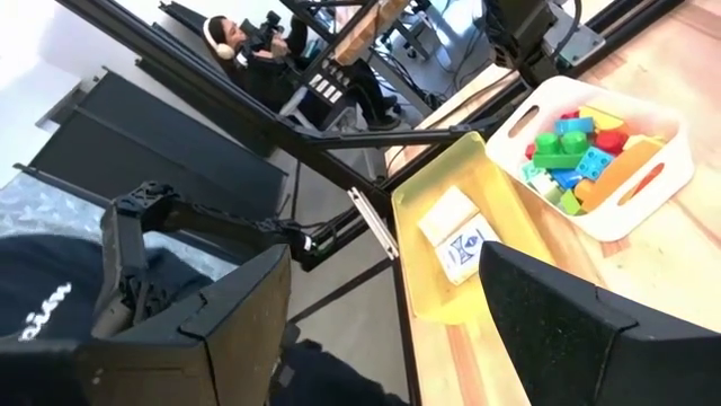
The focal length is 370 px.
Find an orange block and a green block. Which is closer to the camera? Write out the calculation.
Orange block: at (634, 157), depth ~ 36.3 cm
Green block: at (569, 203), depth ~ 43.4 cm
Comparison: 36.3 < 43.4
Answer: orange block
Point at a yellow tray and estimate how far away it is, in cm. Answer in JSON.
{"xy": [456, 167], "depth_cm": 62.8}
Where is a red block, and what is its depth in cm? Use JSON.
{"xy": [612, 139], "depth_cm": 42.7}
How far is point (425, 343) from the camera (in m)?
0.54
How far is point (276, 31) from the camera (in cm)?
176.5
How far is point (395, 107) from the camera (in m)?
2.21
